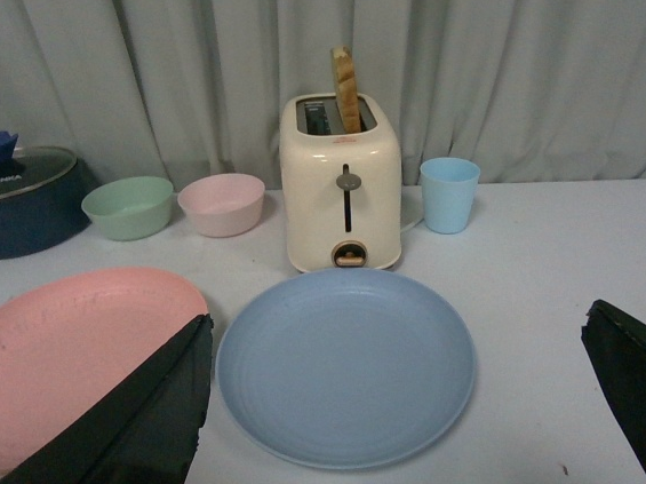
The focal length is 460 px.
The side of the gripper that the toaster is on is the left.
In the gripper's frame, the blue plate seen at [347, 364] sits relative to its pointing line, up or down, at 0.256 m down.
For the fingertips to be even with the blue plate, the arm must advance 0.215 m.
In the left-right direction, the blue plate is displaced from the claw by 0.006 m to the left.
